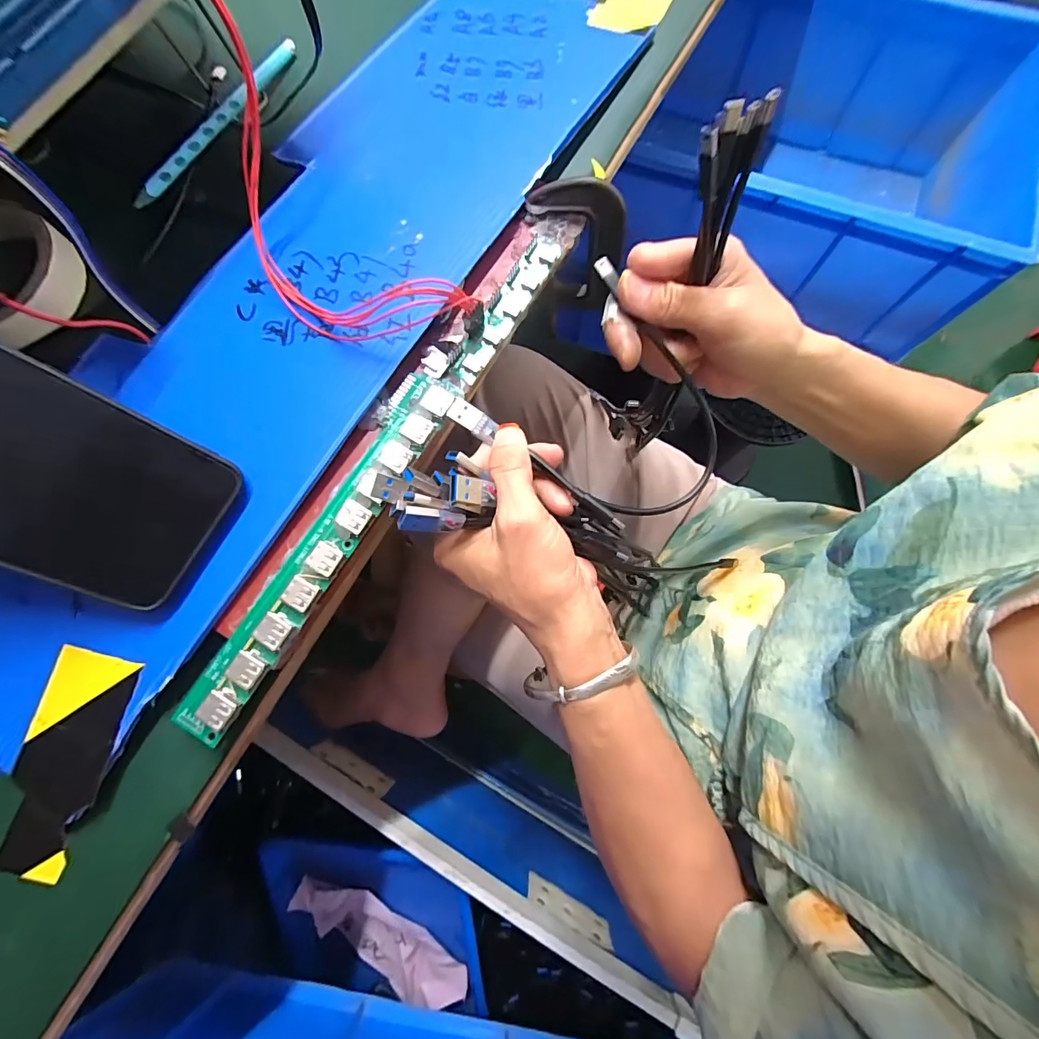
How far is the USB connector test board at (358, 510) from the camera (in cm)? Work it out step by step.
Endpoints: (554, 221), (192, 736)
Physical size ≈ 32.6 cm
Size in pixels = √((554 − 192)² + (736 − 221)²) = 629 px
Focal length ≈ 460 px
Depth = focal length × physical size ÷ size in pixels = 460 × 32.6 ÷ 629 = 23.8 cm
